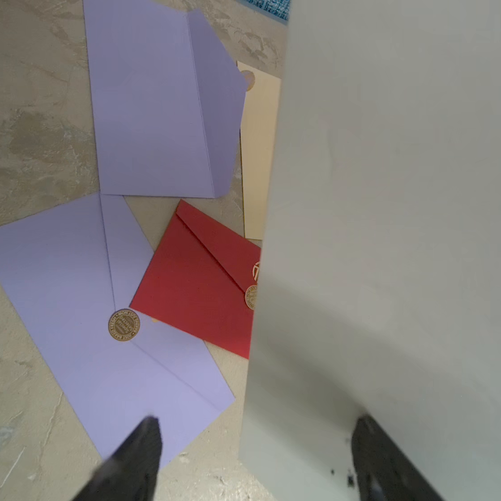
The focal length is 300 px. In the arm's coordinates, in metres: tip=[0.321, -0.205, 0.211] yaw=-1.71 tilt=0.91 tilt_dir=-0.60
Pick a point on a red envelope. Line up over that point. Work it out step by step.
Red envelope: pixel (199, 282)
Where the gripper would land: (148, 389)
Gap right in the image ~ 0.037 m
Gap up in the image ~ 0.089 m
Image right, in the arm's axes = (cos(yaw), sin(yaw)) = (cos(-1.71), sin(-1.71)) = (-0.139, -0.990)
Image up, in the arm's axes = (-sin(yaw), cos(yaw)) = (0.990, -0.139)
Move = gap right * image right + gap up * image up = 0.037 * (-0.139, -0.990) + 0.089 * (0.990, -0.139) = (0.083, -0.049) m
New position = tip + move = (0.321, -0.205) + (0.083, -0.049) = (0.404, -0.254) m
Length of the move = sqrt(0.083**2 + (-0.049)**2) = 0.096 m
Lined up already (within 0.02 m)? 0.096 >= 0.02, so no
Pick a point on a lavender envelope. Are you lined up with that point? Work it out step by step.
Lavender envelope: pixel (67, 260)
Where the gripper would land: (148, 389)
Gap right in the image ~ -0.074 m
Gap up in the image ~ 0.094 m
Image right, in the arm's axes = (cos(yaw), sin(yaw)) = (cos(-1.71), sin(-1.71)) = (-0.139, -0.990)
Image up, in the arm's axes = (-sin(yaw), cos(yaw)) = (0.990, -0.139)
Move = gap right * image right + gap up * image up = -0.074 * (-0.139, -0.990) + 0.094 * (0.990, -0.139) = (0.103, 0.060) m
New position = tip + move = (0.321, -0.205) + (0.103, 0.060) = (0.424, -0.145) m
Length of the move = sqrt(0.103**2 + 0.060**2) = 0.119 m
Lined up (within 0.02 m)? 0.119 >= 0.02, so no
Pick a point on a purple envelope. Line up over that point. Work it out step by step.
Purple envelope: pixel (166, 79)
Where the gripper would land: (148, 389)
Gap right in the image ~ -0.016 m, ignoring height (the point only appears right of the landing spot because of the viewpoint)
Gap up in the image ~ 0.291 m
Image right, in the arm's axes = (cos(yaw), sin(yaw)) = (cos(-1.71), sin(-1.71)) = (-0.139, -0.990)
Image up, in the arm's axes = (-sin(yaw), cos(yaw)) = (0.990, -0.139)
Move = gap right * image right + gap up * image up = -0.016 * (-0.139, -0.990) + 0.291 * (0.990, -0.139) = (0.290, -0.025) m
New position = tip + move = (0.321, -0.205) + (0.290, -0.025) = (0.611, -0.230) m
Length of the move = sqrt(0.290**2 + (-0.025)**2) = 0.291 m
Lined up already (within 0.02 m)? 0.291 >= 0.02, so no
